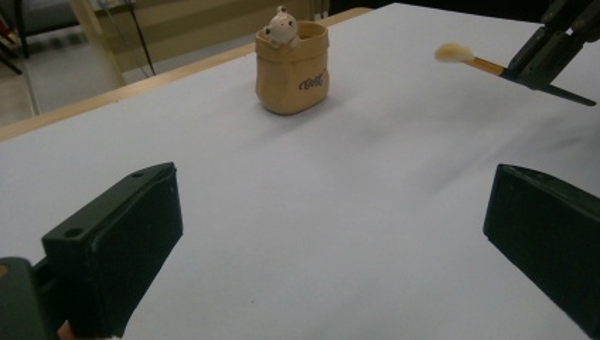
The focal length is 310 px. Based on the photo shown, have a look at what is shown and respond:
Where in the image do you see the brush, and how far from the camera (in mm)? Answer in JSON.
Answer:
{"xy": [467, 58], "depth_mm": 226}

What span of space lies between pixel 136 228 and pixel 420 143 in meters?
0.267

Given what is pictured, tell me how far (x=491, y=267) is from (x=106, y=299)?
0.206 m

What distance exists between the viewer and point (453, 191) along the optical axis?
238mm

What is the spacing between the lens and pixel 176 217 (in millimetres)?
88

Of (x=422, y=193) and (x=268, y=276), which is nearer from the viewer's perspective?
(x=268, y=276)

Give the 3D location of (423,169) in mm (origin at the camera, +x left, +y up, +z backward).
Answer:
(-105, 1, -260)

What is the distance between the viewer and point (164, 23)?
4.751 ft

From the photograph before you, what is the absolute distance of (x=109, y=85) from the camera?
85.86 inches

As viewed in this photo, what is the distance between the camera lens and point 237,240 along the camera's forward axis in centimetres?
21.9

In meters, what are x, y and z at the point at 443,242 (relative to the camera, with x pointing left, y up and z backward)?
(-0.096, -0.049, -0.205)

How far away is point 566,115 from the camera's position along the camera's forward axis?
0.999 feet

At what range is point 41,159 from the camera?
314mm

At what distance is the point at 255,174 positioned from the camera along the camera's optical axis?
271 millimetres

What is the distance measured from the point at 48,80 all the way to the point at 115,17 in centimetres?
158.8

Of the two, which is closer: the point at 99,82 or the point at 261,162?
the point at 261,162

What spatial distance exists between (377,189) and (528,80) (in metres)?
0.143

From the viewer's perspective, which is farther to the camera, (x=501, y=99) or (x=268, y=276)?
(x=501, y=99)

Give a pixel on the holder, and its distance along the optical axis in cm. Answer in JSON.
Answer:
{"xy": [295, 67], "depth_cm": 30.7}
